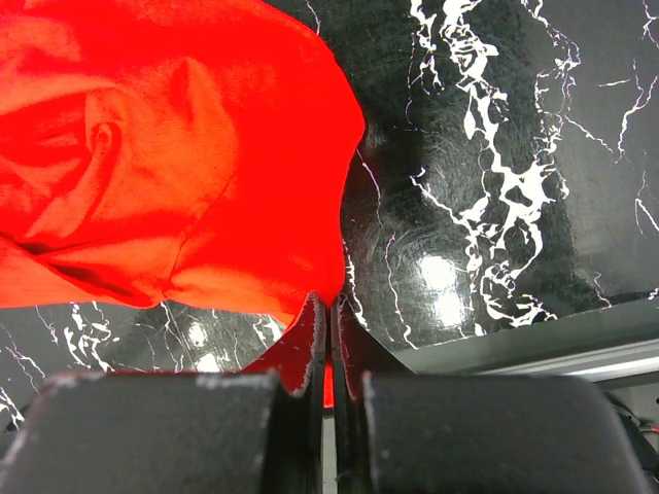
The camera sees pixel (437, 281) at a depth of 28 centimetres.
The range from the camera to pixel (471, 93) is 24 centimetres.
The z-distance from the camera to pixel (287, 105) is 23 centimetres.
